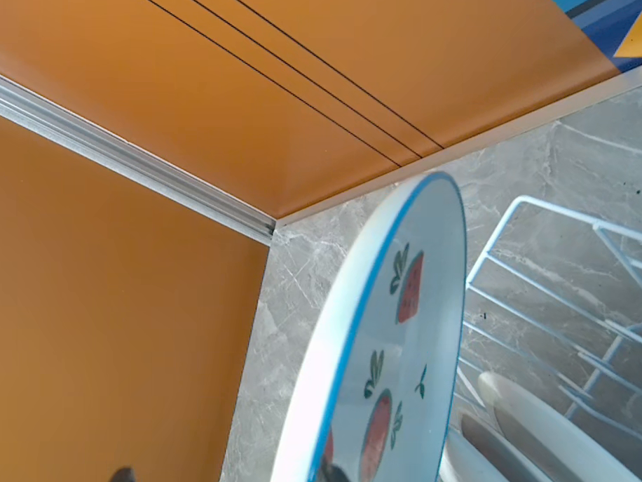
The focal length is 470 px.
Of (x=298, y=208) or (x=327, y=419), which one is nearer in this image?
(x=327, y=419)

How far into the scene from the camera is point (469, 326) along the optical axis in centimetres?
52.0

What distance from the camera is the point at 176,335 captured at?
0.822m

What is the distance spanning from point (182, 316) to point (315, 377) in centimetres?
76.9

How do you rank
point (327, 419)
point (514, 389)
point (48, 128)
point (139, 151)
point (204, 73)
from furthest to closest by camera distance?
point (139, 151) → point (48, 128) → point (204, 73) → point (514, 389) → point (327, 419)

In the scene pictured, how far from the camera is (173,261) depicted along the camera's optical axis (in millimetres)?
842

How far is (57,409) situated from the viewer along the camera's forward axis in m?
0.675

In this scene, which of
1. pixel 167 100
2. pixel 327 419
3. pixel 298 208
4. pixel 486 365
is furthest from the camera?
pixel 298 208

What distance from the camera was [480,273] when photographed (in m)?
0.539

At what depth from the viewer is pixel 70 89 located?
673 mm

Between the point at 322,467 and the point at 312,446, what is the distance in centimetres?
1.9

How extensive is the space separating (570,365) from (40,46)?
27.86 inches

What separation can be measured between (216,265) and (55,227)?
306mm

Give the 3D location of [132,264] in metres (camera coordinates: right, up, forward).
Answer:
(-0.336, -0.038, 0.790)

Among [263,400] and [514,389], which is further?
[263,400]

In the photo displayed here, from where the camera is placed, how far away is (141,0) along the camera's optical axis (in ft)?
1.667

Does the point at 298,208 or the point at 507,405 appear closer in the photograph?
the point at 507,405

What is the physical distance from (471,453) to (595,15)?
0.393 metres

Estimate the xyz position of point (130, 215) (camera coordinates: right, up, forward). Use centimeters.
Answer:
(-34.8, 4.3, 80.2)

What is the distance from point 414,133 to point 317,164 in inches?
6.51

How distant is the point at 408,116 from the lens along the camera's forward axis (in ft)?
2.084

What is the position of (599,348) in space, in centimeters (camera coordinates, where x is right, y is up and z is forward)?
(21.5, -7.9, 43.5)

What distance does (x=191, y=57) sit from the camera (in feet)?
1.916
